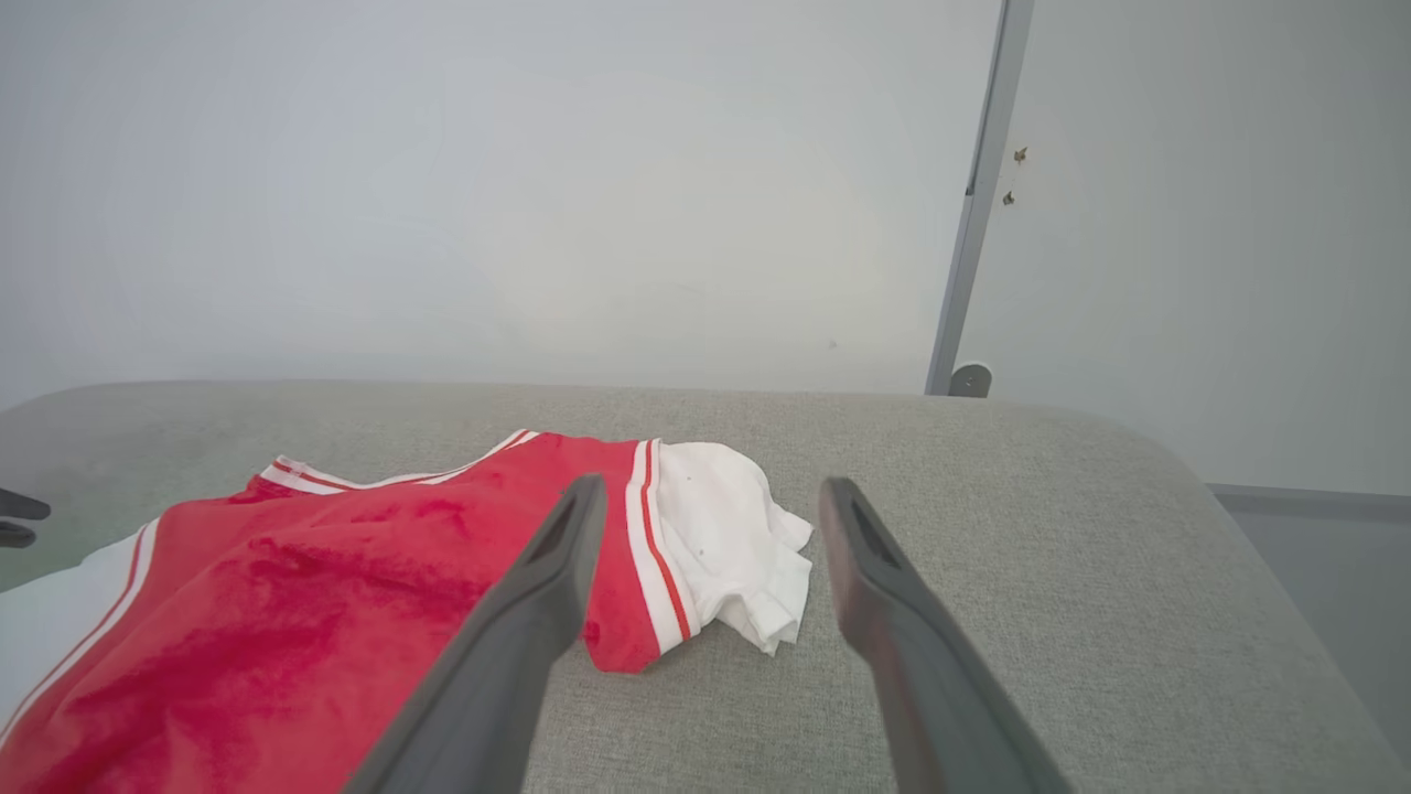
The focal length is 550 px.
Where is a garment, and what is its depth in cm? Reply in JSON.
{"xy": [217, 660], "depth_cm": 22.8}
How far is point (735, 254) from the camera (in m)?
0.516
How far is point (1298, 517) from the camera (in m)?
0.618
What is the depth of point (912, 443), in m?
0.352
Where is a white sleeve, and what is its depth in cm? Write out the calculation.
Location: (732, 536)
Edges: (668, 548), (800, 548)
Size in the image = 800 - 668 = 132 px
Physical size: about 6.7 cm
Depth = focal length * physical size / size in the image = 550 * 6.7 / 132 = 27.9 cm
